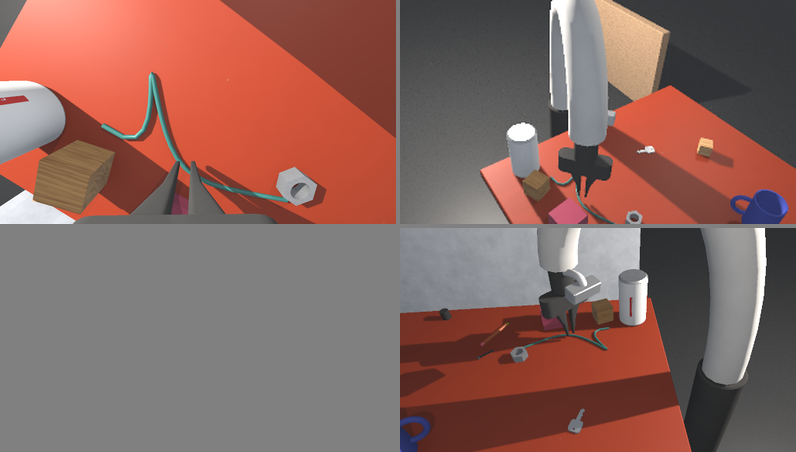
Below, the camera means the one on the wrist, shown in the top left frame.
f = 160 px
Operator: Is the nut seen at 299,191 nearer to the camera than the surface at 306,53, or the other way round?
Robot: The surface at 306,53.
Operator: Less than 9 cm from the camera: is that where the block seen at 73,176 is? (yes/no)
Robot: No.
Operator: What is the depth value of the surface at 40,78? A rough figure will do.
Robot: Approximately 16 cm.
Operator: distance from camera to the surface at 342,150? A rough figure will do.
Robot: Approximately 18 cm.
Operator: From this vantage point, how far off is the surface at 284,149? A rough figure will do.
Robot: Approximately 17 cm.
Operator: Can you tell how far the surface at 139,117 is from the camera? A rough figure will do.
Robot: Approximately 17 cm.
Operator: What is the distance between the camera and the surface at 382,67? A rough figure will do.
Robot: Approximately 16 cm.
Operator: What is the distance between the camera and the surface at 148,16? A rough figure will do.
Robot: Approximately 14 cm.
